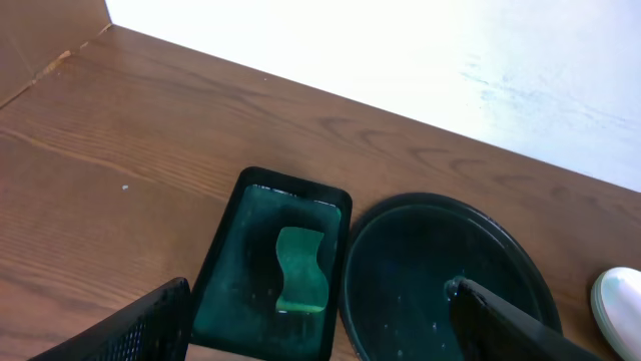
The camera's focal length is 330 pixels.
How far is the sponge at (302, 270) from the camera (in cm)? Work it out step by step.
Physical span ≈ 11.5 cm
Edges: (302, 229), (302, 311)
Span in the image = 311 - 229 = 82 px
Depth = focal length · physical span / span in the image = 330 · 11.5 / 82 = 46.3 cm
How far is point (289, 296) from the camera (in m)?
0.430
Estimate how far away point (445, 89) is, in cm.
65.7
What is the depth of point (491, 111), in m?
0.673
